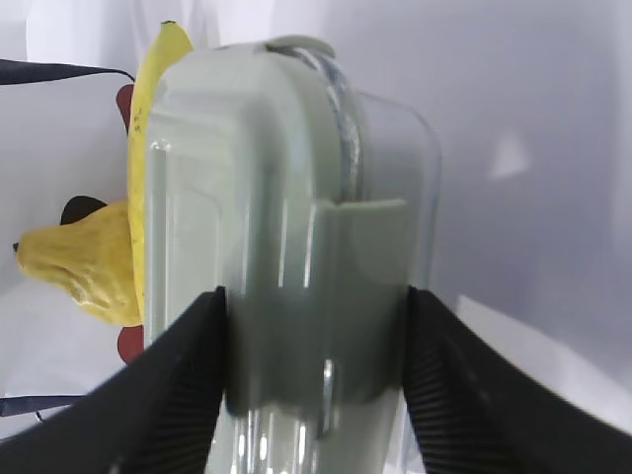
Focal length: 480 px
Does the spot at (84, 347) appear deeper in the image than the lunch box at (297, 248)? Yes
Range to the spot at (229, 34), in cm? The spot at (229, 34) lies at roughly 24.2 cm from the camera.
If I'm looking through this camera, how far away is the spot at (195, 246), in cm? The spot at (195, 246) has a depth from the camera of 13.2 cm.
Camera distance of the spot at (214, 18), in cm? The distance between the lens and the spot at (214, 18) is 25.4 cm.
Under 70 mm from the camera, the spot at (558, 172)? No
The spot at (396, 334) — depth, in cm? The distance from the camera to the spot at (396, 334) is 10.8 cm.
